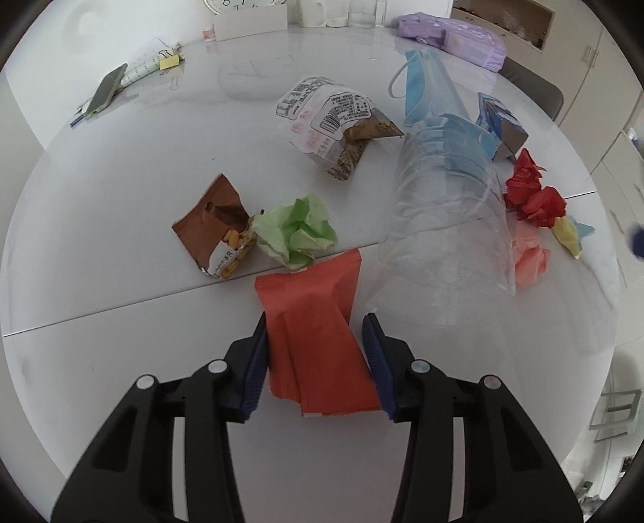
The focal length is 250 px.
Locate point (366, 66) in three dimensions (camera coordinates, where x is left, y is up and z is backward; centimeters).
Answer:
(-7.8, 30.4, -29.2)

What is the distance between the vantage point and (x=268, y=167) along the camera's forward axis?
0.18 meters

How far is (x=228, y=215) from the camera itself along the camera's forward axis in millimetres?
142

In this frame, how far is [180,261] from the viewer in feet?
0.47

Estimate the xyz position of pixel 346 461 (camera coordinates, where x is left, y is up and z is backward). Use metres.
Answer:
(-0.015, -0.101, -0.095)

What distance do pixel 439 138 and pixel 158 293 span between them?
0.21 meters

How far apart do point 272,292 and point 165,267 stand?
8.1cm

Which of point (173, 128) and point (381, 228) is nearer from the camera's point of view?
point (381, 228)

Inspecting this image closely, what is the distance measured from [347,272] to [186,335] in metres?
0.10

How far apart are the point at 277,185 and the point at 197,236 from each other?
6.6 cm

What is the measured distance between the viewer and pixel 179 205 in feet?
0.53

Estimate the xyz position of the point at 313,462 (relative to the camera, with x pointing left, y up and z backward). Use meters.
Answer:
(0.002, -0.101, -0.095)

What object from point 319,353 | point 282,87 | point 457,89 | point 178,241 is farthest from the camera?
point 457,89

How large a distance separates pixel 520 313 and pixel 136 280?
0.27 metres

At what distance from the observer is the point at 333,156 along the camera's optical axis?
0.15 m

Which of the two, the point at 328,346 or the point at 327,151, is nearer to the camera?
the point at 328,346

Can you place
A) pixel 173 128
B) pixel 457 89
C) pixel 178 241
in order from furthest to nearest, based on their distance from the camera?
pixel 457 89, pixel 173 128, pixel 178 241

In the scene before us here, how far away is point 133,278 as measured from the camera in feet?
0.45

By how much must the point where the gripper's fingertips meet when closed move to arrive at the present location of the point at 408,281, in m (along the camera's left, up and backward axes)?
(-0.054, 0.023, -0.008)

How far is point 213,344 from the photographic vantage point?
0.12 m

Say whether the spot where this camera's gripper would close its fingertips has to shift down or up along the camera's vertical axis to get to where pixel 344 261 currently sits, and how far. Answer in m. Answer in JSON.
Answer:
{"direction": "up", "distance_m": 0.035}

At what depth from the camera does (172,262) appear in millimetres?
141

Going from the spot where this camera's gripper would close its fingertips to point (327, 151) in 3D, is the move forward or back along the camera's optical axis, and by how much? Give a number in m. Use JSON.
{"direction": "forward", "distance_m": 0.024}

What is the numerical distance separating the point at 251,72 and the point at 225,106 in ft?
0.37

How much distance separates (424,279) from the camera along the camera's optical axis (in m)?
0.14

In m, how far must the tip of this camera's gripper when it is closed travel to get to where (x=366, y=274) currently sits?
0.04

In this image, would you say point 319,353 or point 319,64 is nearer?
point 319,353
